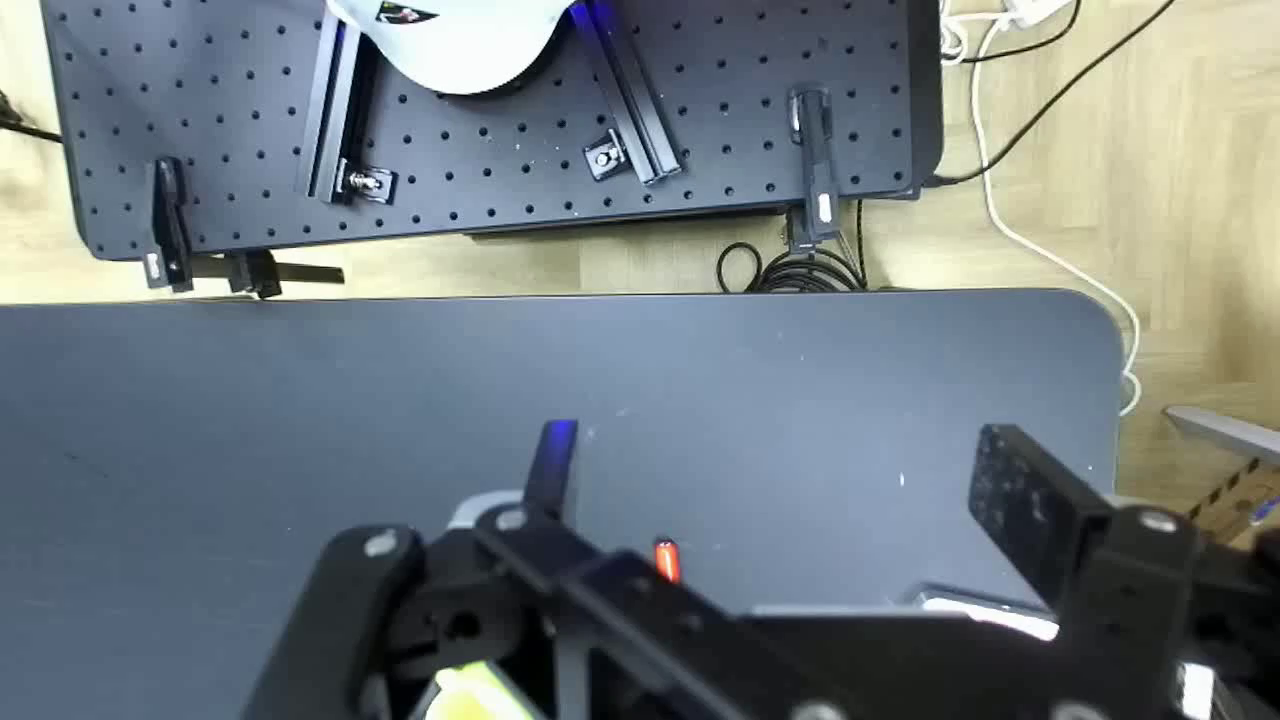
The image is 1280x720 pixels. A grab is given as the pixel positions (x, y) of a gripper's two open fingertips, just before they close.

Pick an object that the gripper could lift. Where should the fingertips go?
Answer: [[141, 241], [210, 261]]

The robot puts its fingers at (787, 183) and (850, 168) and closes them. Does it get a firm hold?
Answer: Yes

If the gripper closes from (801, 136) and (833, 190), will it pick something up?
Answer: No

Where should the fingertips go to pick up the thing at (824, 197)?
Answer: [[785, 170], [849, 157]]

